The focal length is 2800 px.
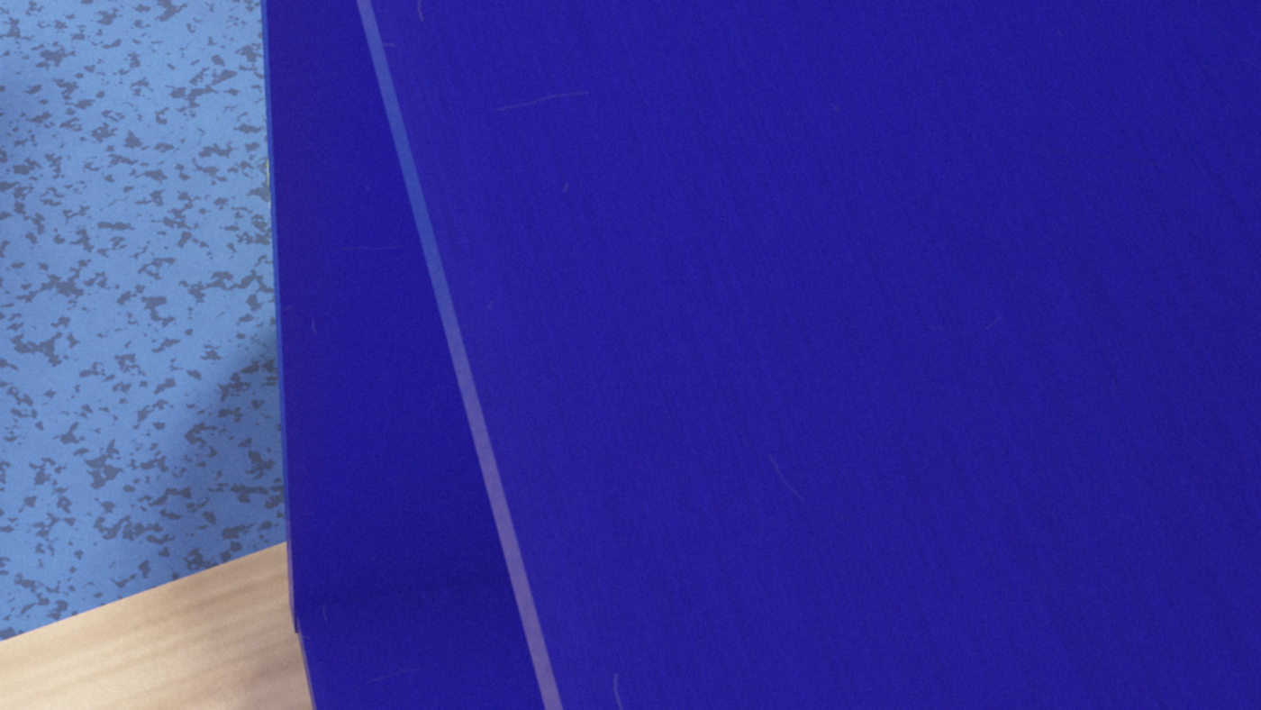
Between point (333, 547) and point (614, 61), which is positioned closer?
point (614, 61)

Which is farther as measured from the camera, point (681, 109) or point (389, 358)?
point (389, 358)

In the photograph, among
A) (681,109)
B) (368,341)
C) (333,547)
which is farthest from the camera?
(333,547)

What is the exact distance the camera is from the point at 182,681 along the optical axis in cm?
53.5

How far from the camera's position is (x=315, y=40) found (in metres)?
0.44

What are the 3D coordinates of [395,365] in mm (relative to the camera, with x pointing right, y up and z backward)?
(-42, -2, -497)

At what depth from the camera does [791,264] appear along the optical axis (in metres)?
0.29

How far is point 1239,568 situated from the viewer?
26.3 centimetres

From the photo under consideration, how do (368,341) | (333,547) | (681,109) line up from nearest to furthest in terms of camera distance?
(681,109) → (368,341) → (333,547)

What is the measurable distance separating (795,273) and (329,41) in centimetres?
17.1

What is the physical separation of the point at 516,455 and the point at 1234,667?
0.07 m

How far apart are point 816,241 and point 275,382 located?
1.043 ft

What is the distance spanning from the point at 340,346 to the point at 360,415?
0.74 inches

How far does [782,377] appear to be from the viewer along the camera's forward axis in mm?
277

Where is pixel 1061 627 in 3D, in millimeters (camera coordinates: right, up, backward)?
(40, -25, -257)

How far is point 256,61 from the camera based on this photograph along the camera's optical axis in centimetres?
66.5

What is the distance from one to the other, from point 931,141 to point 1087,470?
0.05m

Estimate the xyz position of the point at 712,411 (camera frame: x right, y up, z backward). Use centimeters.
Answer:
(0.8, -0.5, -27.3)

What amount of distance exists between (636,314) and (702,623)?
0.130ft

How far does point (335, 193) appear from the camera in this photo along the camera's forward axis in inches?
18.27

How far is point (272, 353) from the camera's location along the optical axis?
0.60 metres

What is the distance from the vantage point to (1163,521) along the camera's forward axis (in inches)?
10.49
